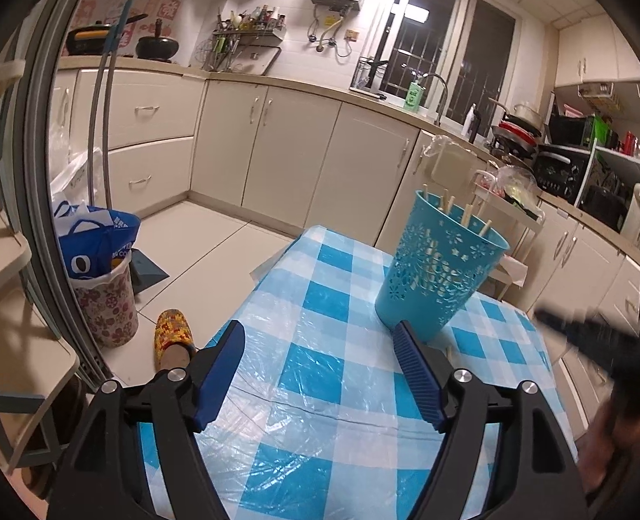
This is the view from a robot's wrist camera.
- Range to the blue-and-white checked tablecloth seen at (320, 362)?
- around 23.1 cm
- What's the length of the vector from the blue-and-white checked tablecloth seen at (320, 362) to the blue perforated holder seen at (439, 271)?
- around 15.0 cm
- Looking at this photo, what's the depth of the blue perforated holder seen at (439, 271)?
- around 24.0 cm
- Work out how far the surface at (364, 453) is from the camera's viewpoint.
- around 15.7 cm
